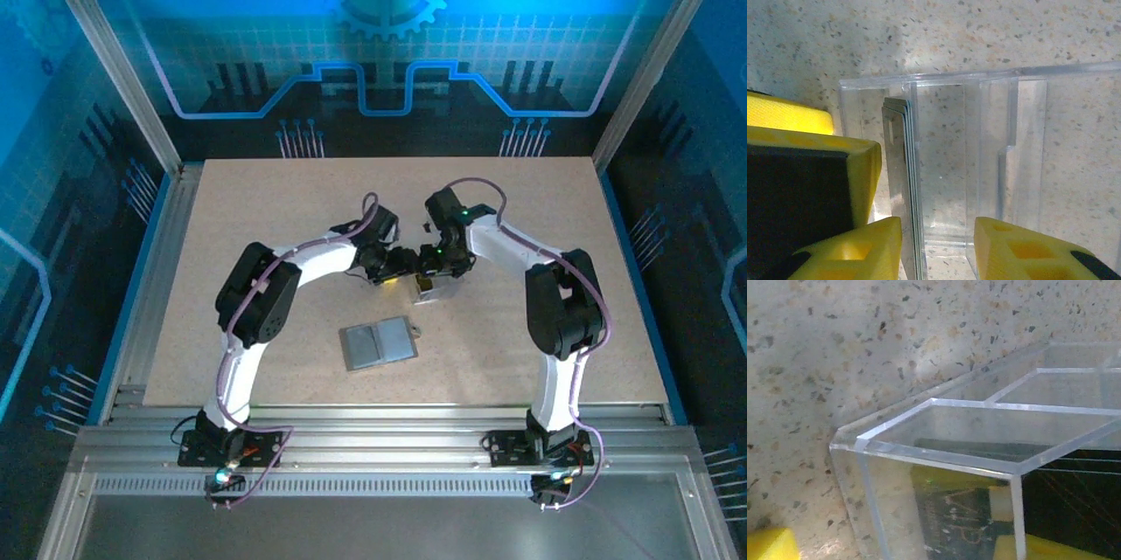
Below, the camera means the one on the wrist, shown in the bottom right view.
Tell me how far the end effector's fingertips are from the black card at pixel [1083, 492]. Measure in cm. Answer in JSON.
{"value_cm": 6.0}

